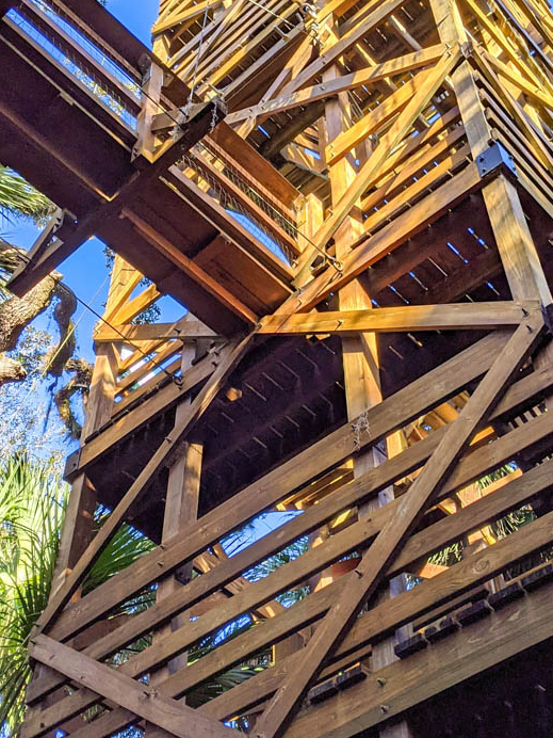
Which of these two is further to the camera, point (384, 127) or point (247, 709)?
point (384, 127)

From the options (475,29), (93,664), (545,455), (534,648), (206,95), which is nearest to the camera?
(534,648)

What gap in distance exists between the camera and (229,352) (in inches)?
284

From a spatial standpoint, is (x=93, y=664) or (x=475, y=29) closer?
(x=93, y=664)

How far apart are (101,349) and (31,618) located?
2.24m

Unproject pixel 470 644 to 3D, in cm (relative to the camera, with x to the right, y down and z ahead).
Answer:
(80, 114, 450)

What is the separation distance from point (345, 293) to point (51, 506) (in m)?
2.99

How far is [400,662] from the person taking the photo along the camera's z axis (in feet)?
15.6

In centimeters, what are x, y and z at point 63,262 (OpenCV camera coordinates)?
(-139, -69, 693)

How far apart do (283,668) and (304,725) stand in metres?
0.38

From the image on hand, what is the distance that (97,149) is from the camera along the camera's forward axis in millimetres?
6415

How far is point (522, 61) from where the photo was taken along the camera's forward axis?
30.0 feet

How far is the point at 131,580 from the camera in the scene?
21.6 feet

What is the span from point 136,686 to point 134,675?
0.55ft

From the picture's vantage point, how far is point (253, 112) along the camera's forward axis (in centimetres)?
883

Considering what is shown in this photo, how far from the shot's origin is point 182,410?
723cm

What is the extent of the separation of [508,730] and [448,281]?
306 centimetres

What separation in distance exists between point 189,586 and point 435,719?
6.57 feet

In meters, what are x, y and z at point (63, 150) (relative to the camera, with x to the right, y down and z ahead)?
(-1.29, -1.32, 6.40)

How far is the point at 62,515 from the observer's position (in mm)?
8296

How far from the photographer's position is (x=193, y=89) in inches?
265

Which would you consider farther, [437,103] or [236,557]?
[437,103]

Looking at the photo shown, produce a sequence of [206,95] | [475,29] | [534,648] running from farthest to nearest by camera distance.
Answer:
[475,29] > [206,95] > [534,648]
